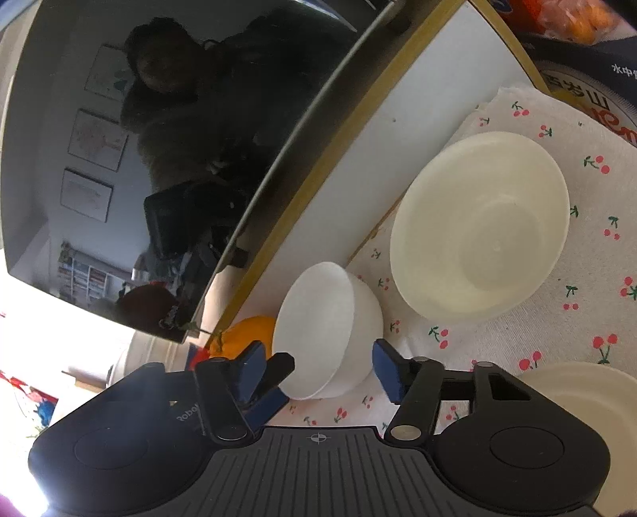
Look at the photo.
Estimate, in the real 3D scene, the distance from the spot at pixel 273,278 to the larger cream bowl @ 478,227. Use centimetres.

About 20.2 centimeters, straight-line.

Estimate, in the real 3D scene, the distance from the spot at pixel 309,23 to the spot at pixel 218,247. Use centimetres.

About 17.3 centimeters, straight-line.

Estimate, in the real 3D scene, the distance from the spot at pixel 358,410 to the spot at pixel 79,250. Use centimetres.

About 26.7 centimeters, straight-line.

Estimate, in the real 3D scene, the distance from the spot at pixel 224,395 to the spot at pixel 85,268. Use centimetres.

About 23.3 centimeters, straight-line.

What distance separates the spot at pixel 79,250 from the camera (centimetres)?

It's about 19.2 centimeters away.

